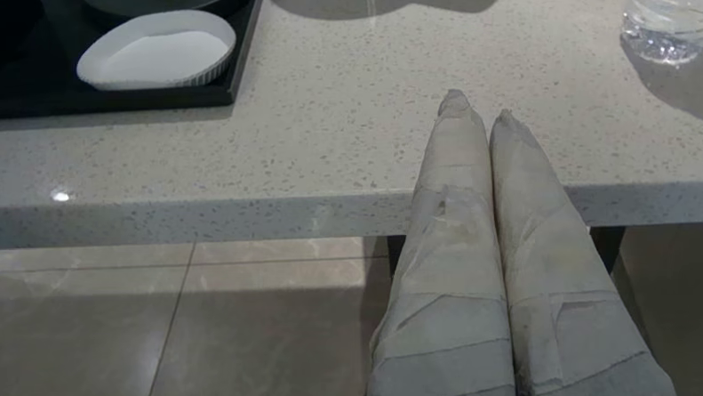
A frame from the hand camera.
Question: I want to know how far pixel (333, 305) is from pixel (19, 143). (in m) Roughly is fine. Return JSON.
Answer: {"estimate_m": 1.0}

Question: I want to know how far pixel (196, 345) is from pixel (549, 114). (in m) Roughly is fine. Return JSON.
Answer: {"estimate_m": 1.1}

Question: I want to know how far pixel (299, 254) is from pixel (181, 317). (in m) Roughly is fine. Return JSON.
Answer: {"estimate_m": 0.3}

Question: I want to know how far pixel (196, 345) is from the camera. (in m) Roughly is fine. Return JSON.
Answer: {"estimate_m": 1.3}

